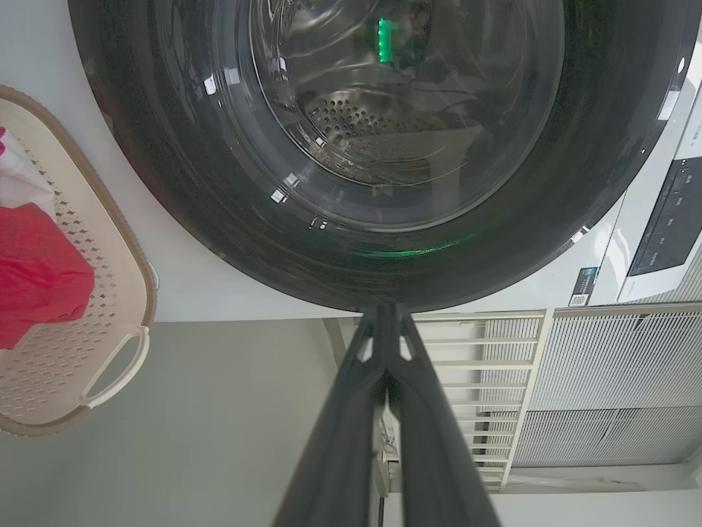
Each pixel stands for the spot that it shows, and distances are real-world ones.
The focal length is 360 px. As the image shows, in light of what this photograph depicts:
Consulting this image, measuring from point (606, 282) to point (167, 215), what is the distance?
1.737ft

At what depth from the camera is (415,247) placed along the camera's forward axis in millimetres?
382

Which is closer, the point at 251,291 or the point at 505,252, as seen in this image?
the point at 505,252

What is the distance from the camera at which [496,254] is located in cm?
35.1

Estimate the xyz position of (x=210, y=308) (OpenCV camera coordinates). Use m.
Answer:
(-0.192, 0.063, 0.513)

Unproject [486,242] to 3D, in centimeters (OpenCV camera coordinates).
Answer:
(13.9, -2.1, 35.5)

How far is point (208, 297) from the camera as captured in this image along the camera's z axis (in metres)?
0.50

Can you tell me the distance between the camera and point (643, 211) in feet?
1.15

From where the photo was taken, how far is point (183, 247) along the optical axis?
44.7cm

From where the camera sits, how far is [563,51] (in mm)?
257

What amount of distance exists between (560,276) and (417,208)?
0.664 ft

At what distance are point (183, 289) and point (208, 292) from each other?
32 mm

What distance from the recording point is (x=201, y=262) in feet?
1.51

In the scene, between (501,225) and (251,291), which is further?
(251,291)

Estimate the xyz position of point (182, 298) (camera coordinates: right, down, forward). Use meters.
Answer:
(-0.227, 0.047, 0.504)

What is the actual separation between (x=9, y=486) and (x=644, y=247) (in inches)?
31.87

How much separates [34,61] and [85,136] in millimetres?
73

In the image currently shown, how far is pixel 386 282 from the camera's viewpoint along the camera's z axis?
391 millimetres

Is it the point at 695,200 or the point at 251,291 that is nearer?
the point at 695,200

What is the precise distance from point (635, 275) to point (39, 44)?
2.183ft

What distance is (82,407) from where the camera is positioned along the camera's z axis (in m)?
0.36
